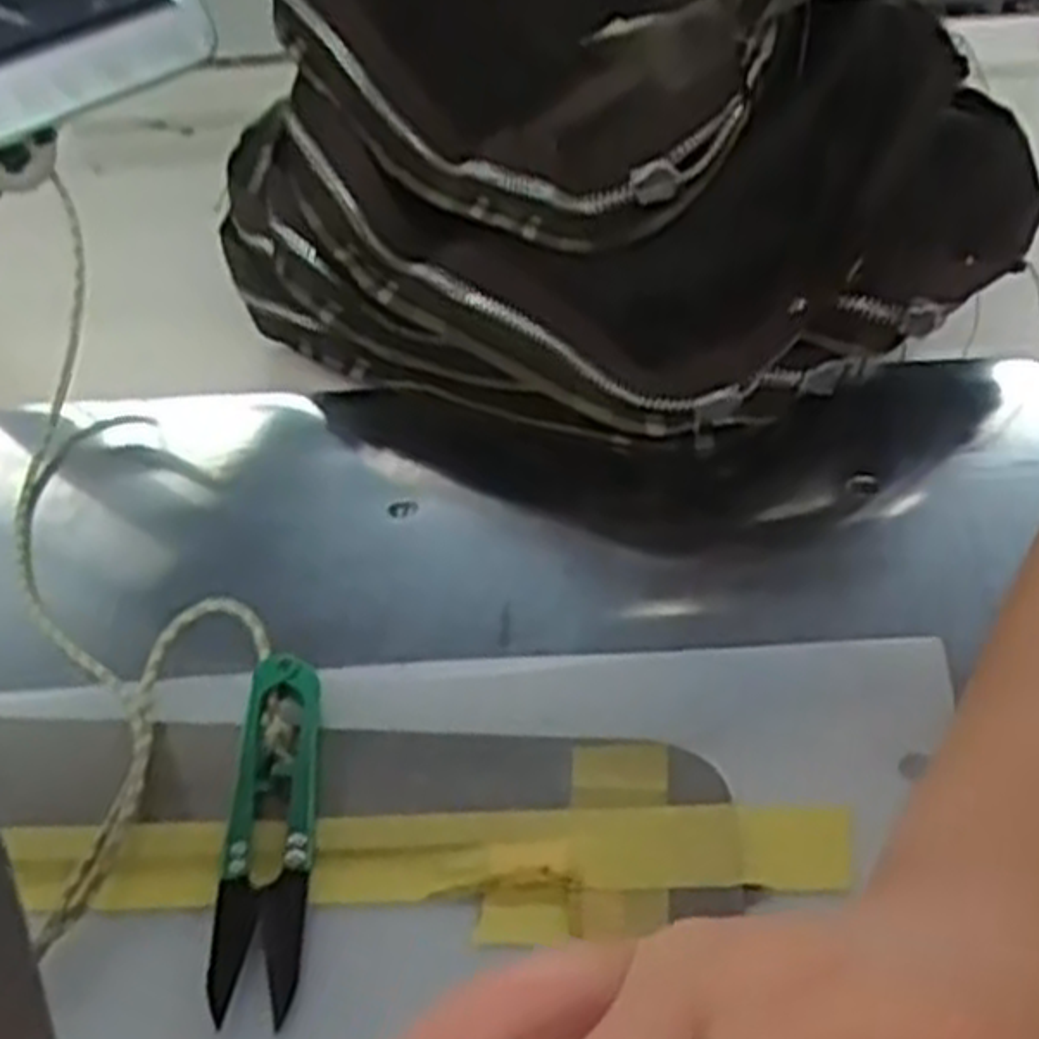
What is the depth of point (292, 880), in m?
0.321
